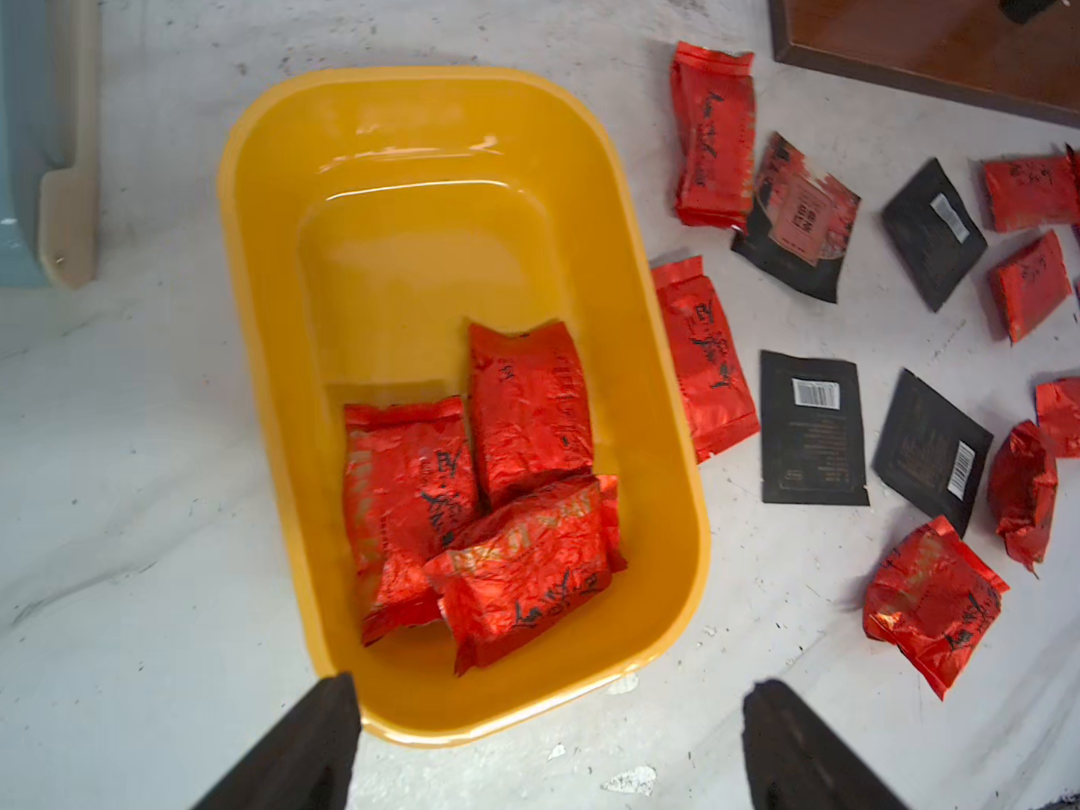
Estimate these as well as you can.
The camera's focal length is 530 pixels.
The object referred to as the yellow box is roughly 24.2 cm long.
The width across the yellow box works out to 16.3 cm.
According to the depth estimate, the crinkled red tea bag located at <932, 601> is 31.2 cm from the camera.
